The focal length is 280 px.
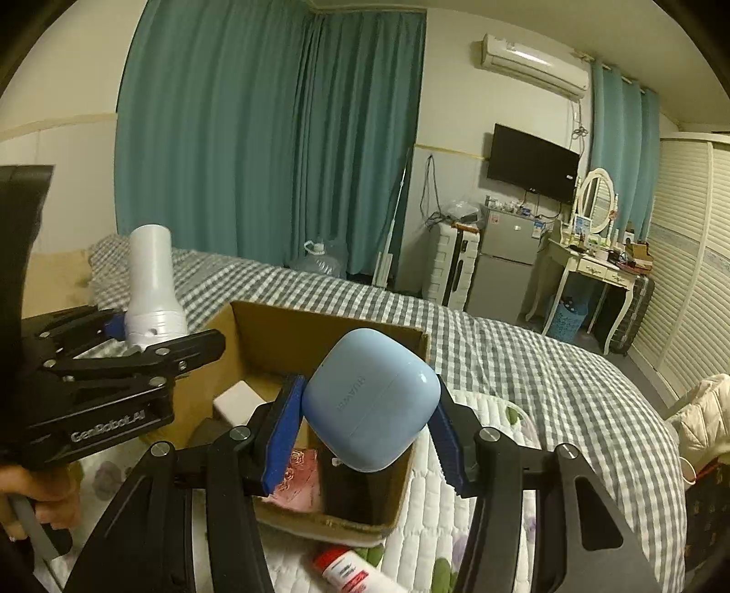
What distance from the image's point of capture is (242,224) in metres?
1.534

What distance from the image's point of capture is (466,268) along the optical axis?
1680 millimetres

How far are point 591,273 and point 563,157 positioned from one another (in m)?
0.871

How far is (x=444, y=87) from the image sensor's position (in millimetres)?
1541

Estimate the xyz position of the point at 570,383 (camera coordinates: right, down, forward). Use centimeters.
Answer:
(31.6, 11.9, 33.8)

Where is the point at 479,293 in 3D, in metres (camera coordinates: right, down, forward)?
(0.756, -0.084, 1.757)

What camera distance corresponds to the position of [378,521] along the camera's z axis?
0.635 feet

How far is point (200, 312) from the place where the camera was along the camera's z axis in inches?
16.32

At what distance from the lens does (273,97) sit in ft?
4.585

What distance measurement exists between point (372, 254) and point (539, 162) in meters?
1.510

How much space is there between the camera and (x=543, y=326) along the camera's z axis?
1785 mm

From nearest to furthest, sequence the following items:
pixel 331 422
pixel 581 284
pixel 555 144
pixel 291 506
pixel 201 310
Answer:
pixel 331 422 < pixel 291 506 < pixel 201 310 < pixel 555 144 < pixel 581 284

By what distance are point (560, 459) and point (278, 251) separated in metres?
2.223

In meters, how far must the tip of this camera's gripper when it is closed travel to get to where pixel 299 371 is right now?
0.212

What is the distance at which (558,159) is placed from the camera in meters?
1.488

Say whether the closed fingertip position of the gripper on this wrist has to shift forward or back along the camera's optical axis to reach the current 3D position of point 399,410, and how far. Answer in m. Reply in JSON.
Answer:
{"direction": "back", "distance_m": 0.043}

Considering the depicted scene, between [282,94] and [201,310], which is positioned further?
[282,94]

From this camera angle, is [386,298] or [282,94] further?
[282,94]

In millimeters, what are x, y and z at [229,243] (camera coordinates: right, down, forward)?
(-764, -355, 1432)

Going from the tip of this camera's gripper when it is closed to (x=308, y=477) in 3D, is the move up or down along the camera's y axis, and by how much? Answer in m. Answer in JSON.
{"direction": "down", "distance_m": 0.123}

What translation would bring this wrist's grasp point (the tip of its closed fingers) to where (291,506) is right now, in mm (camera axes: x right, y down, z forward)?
(-66, 141, 68)

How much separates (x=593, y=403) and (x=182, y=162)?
1.535m

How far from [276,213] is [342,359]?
2064mm

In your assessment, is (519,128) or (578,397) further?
(519,128)

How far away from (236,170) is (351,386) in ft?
5.338

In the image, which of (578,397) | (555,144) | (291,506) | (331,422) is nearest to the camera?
(331,422)

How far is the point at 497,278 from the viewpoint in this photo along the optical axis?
1697 millimetres
